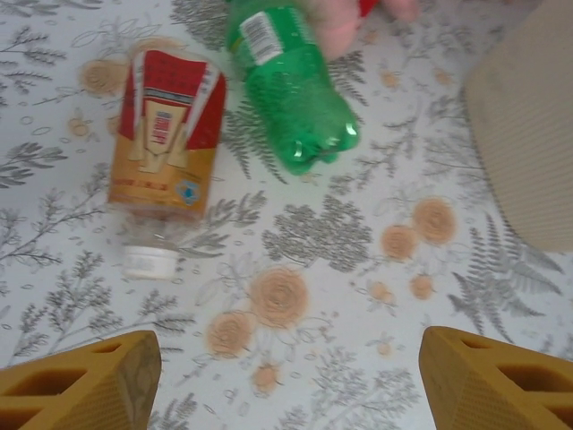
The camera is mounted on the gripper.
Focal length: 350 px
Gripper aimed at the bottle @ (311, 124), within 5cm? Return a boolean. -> true
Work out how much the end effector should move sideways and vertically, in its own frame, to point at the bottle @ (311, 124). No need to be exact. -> Go 1in to the right and 1in up.
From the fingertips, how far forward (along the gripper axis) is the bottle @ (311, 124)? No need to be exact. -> 6in or so.
